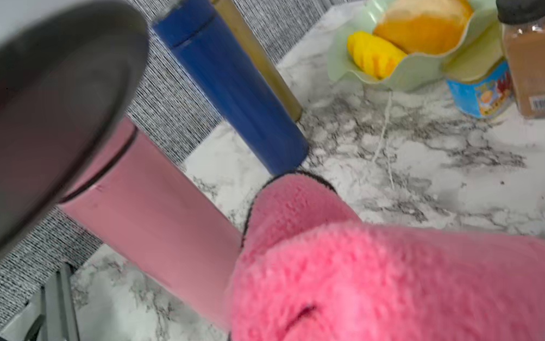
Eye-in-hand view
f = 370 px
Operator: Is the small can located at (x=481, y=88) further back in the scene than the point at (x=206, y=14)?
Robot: no
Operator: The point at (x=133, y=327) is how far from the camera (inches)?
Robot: approx. 18.4 inches
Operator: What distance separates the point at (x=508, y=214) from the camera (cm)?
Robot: approx. 26.0 centimetres
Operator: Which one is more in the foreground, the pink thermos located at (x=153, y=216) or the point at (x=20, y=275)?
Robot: the pink thermos located at (x=153, y=216)
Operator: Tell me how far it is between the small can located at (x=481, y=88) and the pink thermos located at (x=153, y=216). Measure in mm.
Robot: approx. 286 millimetres
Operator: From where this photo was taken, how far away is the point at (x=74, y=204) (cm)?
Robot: approx. 22.3 centimetres
